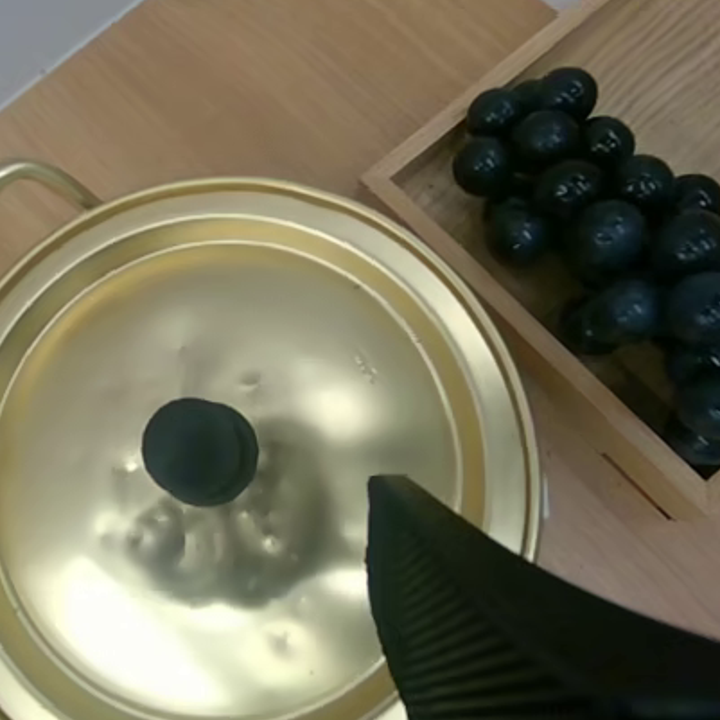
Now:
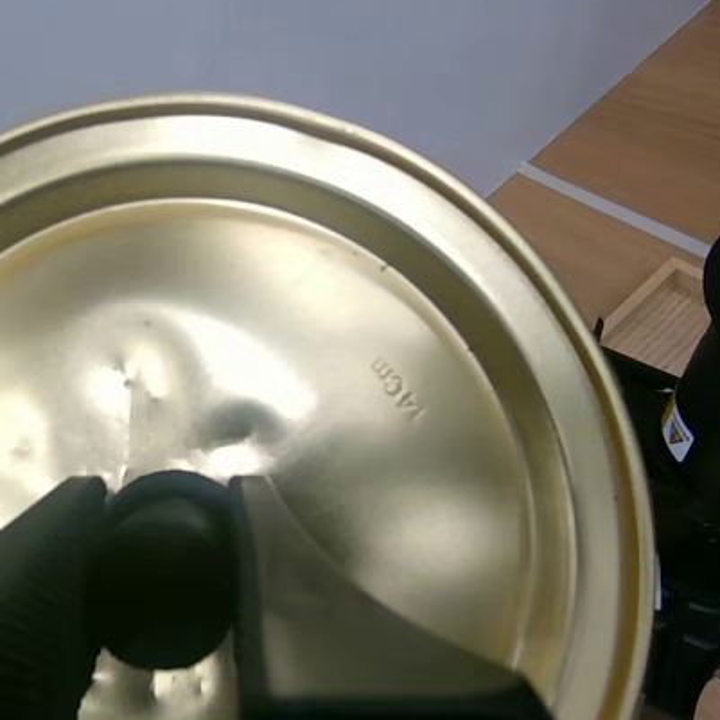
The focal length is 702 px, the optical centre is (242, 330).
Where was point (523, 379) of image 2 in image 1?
moved
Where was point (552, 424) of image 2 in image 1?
moved
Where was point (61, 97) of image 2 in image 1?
out of view
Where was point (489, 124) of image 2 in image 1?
out of view
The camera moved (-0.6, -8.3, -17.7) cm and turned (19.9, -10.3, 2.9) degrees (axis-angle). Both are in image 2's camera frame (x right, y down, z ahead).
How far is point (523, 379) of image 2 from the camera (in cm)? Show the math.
Match in image 1: it moved, so can't triangulate
Estimated depth: about 13.2 cm
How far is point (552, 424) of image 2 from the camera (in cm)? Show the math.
Match in image 1: it moved, so can't triangulate
Estimated depth: about 13.0 cm
